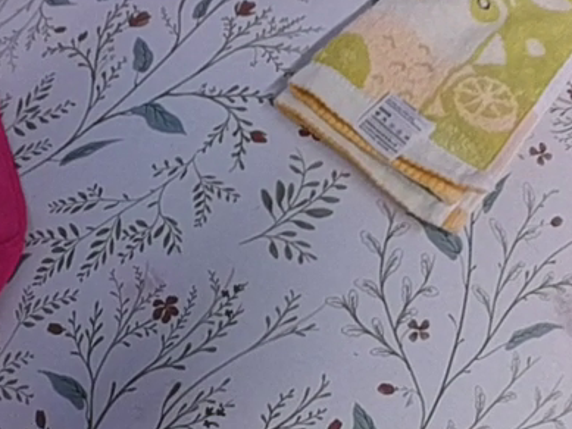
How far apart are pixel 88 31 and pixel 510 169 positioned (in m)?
0.291

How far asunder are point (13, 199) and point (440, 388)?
0.261 m

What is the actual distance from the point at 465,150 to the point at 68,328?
0.768 ft

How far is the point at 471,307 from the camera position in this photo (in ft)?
0.788

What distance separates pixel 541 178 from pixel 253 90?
17.7 centimetres

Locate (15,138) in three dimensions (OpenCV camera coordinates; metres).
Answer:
(-0.175, -0.050, 0.291)

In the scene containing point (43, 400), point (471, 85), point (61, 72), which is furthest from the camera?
point (61, 72)

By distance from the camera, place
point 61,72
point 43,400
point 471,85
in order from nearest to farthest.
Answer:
point 43,400
point 471,85
point 61,72

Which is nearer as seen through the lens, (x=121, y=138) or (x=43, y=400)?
(x=43, y=400)

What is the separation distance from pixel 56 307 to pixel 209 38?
0.191 meters

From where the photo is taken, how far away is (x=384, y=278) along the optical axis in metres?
0.248

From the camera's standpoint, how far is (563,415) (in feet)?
0.711

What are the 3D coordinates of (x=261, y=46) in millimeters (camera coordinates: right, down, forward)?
(-15, -106, 304)

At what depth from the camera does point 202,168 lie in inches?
10.84

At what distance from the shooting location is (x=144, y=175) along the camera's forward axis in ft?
0.905

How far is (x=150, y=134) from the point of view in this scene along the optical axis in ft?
0.936

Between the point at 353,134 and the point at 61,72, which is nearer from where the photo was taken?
the point at 353,134

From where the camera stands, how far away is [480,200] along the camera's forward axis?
25.9cm

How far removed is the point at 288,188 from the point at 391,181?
0.055 m

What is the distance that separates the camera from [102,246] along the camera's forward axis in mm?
262

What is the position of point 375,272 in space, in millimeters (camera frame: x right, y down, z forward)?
(45, 29, 249)

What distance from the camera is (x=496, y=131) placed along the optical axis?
261 millimetres

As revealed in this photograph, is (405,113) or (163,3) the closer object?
(405,113)
